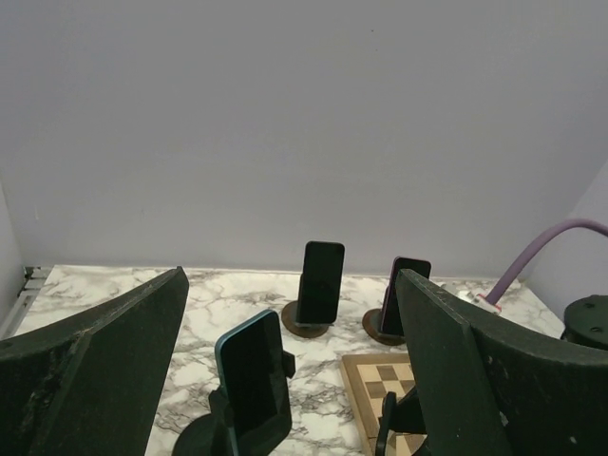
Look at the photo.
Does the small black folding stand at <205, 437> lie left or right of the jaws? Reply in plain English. To grasp the small black folding stand at <205, 437>, the jaws have to slide left.
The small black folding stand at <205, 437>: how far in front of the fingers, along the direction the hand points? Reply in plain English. The along-axis distance from the fingertips to the small black folding stand at <205, 437> works out to 0.8 in.
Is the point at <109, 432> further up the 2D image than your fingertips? No.
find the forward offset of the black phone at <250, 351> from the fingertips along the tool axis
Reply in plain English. Only counting the approach direction, the black phone at <250, 351> is forward of the fingertip plane by 1.9 in.
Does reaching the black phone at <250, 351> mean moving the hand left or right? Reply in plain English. Relative to the end effector, the black phone at <250, 351> falls on the left.
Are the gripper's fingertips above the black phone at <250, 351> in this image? Yes.
